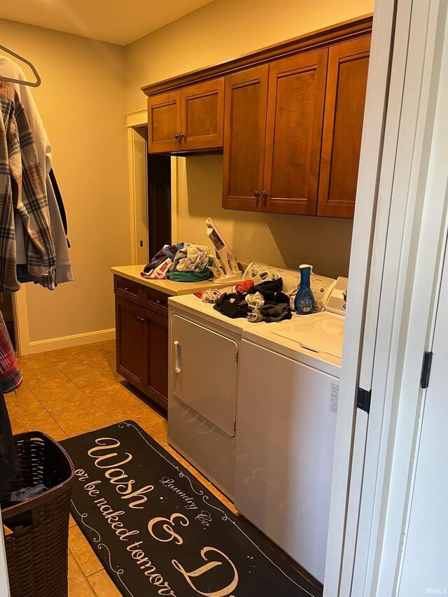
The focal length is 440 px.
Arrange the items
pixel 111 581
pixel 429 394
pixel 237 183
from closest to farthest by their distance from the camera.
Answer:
pixel 429 394
pixel 111 581
pixel 237 183

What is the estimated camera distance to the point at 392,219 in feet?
3.44

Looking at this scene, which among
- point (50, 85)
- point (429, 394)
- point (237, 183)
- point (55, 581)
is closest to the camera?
point (429, 394)

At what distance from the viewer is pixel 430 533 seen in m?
1.09

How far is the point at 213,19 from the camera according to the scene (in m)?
3.11

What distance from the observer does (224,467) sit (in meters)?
2.27

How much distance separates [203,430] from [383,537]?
1328 mm

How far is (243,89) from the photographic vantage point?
2416mm

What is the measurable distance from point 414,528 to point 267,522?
3.20ft

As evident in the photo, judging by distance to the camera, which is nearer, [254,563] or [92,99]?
[254,563]

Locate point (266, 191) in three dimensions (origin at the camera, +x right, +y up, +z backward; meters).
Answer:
(0.23, 0.58, -2.37)

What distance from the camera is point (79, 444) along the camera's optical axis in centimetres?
271

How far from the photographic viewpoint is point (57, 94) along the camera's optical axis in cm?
388

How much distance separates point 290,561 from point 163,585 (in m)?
0.55

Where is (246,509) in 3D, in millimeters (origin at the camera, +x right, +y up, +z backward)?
(108, -999, -2086)

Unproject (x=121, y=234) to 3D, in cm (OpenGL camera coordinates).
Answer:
(-105, 66, -450)

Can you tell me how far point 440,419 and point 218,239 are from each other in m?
2.04

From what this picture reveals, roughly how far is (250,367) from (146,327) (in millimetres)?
1283

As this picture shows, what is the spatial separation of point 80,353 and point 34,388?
2.66 ft

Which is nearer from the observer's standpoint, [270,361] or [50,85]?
[270,361]

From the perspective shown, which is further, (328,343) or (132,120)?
(132,120)

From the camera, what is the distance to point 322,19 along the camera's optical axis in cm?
240

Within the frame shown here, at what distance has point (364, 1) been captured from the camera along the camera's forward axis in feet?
7.16
